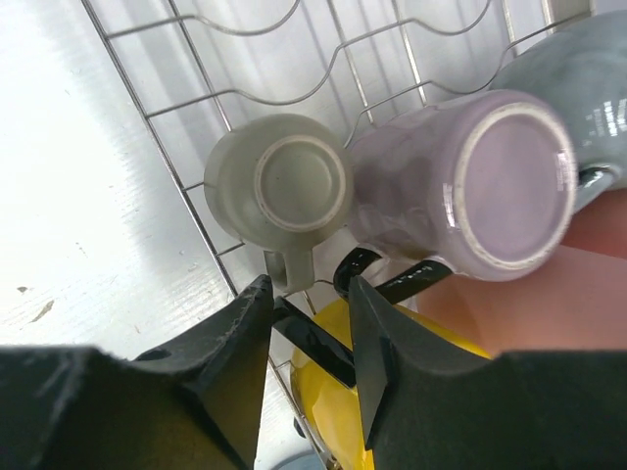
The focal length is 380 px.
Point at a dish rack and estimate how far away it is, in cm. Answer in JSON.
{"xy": [186, 23], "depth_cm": 22.2}
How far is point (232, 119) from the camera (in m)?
0.239
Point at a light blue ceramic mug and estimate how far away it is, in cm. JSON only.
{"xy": [575, 70], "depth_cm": 18.8}
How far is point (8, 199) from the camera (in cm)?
20.2
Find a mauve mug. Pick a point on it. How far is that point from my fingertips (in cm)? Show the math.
Where the fingertips would meet: pixel (311, 282), depth ≈ 14.9 cm
Mauve mug: pixel (466, 180), depth ≈ 14.9 cm
Ahead = object depth − fingertip depth = 14.9 − 14.9 = 0.0 cm
Right of the fingertips ≈ 6.1 cm
Down from the fingertips ≈ -4.0 cm
Total distance = √(ahead² + right² + down²) = √(0.0² + 6.1² + (-4.0)²) = 7.3 cm
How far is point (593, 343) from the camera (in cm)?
15.8
